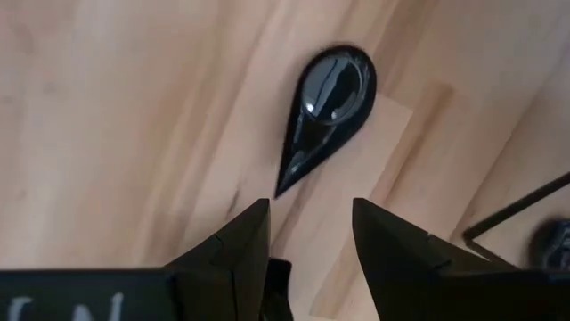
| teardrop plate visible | Yes |
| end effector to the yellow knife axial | Not in frame |
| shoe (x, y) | Not in frame |
